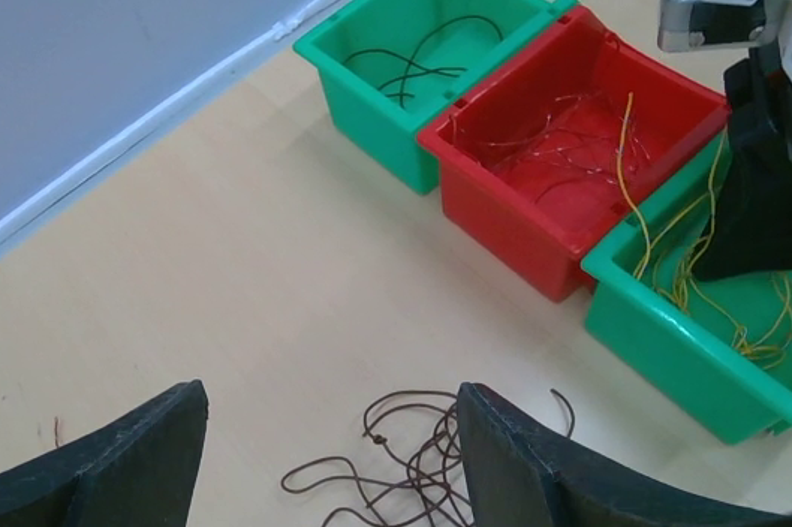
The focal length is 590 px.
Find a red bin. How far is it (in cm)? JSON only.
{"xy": [526, 147], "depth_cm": 40.6}
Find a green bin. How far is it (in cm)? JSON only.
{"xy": [454, 17], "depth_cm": 46.1}
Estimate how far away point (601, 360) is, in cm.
34.0
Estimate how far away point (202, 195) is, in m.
0.449
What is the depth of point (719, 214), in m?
0.303
